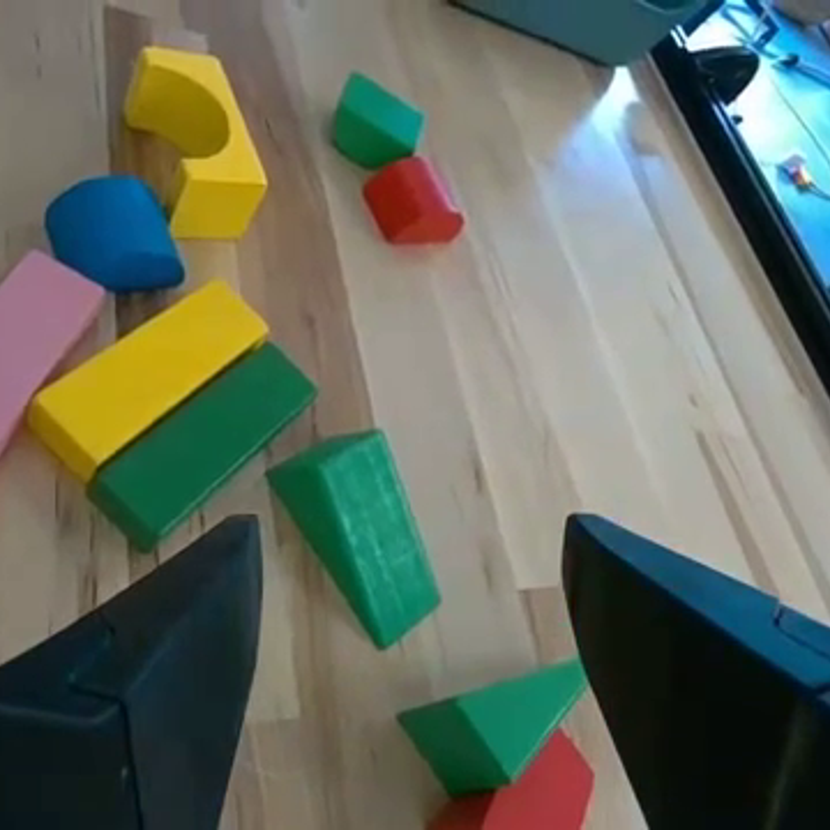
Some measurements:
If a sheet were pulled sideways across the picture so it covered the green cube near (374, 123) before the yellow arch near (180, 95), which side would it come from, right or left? right
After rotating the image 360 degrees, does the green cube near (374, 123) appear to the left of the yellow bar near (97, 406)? no
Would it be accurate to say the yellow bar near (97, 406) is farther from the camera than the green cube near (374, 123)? no
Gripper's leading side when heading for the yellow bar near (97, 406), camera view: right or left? left
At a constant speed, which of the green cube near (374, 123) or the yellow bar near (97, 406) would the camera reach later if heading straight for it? the green cube
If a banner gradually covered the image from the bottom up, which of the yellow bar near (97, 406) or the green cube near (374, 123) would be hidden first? the yellow bar
